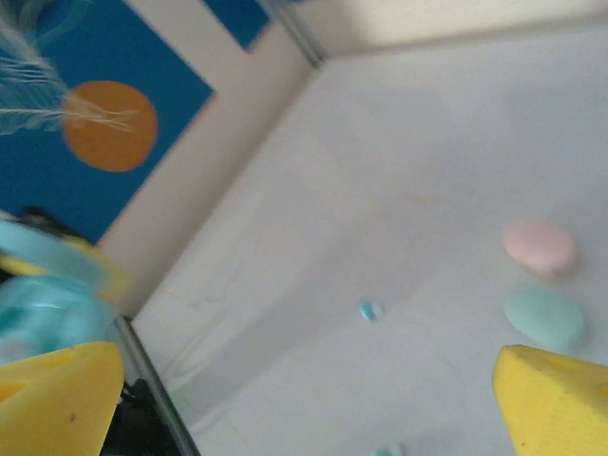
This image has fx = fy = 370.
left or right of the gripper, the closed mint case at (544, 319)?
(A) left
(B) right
B

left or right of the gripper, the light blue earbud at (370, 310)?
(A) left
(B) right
B

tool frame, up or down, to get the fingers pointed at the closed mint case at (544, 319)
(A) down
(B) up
A

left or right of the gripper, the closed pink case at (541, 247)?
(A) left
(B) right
B

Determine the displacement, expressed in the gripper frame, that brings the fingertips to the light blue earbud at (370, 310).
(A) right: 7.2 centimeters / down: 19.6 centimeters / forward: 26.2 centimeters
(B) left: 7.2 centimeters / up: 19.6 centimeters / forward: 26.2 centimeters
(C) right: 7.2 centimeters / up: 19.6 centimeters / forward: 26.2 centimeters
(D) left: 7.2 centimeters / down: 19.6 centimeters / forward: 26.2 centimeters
A

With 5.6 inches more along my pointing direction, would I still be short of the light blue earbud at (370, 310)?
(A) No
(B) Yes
B

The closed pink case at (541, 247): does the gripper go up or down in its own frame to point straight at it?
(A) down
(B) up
A

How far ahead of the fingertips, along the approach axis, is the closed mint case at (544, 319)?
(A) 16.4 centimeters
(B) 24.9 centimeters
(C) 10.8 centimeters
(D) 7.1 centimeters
A

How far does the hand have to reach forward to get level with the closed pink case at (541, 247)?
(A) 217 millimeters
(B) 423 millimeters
A

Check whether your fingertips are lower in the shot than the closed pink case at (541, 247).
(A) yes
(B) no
A

